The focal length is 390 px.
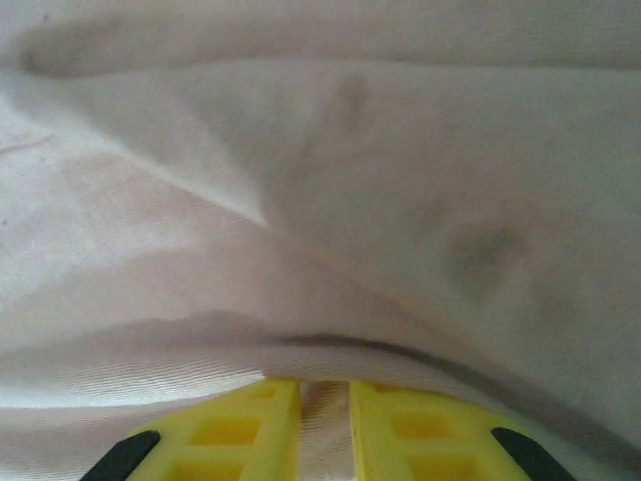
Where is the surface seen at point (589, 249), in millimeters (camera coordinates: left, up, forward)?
(-59, -2, 85)

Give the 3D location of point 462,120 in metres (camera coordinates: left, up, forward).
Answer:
(-0.033, 0.028, 0.091)

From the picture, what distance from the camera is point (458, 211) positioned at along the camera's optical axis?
0.094m

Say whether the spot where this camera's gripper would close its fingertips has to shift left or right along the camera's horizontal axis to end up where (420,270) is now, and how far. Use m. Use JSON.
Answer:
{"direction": "right", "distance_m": 0.022}

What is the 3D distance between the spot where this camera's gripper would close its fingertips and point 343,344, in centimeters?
1.3

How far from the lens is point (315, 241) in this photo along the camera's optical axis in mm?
100

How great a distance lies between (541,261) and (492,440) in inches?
1.81

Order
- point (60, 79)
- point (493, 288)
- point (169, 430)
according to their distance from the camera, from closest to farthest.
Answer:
point (169, 430) → point (493, 288) → point (60, 79)

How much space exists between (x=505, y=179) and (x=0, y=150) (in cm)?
14.2

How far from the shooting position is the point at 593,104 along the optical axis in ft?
0.270

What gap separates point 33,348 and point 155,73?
10.1 cm

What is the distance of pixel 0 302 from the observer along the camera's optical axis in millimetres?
127

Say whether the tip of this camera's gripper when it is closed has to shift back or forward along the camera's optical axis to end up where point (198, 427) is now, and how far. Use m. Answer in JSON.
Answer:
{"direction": "back", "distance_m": 0.026}

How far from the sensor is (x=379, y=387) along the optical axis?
0.081 meters

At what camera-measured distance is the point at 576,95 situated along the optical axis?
0.084 m

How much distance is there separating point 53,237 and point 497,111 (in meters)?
0.133

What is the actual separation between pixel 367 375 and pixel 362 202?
0.133 ft

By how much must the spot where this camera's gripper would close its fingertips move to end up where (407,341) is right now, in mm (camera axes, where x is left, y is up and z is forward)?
(-20, 10, 5)

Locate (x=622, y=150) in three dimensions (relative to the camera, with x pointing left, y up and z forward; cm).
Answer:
(-6.2, 1.9, 8.0)

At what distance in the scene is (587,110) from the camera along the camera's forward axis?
8.3cm

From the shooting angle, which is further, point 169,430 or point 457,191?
point 457,191

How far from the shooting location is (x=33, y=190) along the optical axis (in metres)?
0.119

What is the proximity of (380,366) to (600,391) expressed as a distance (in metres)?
0.046

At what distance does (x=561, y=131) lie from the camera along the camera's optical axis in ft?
0.281

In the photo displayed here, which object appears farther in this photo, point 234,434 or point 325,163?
point 325,163

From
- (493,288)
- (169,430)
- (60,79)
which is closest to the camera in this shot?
(169,430)
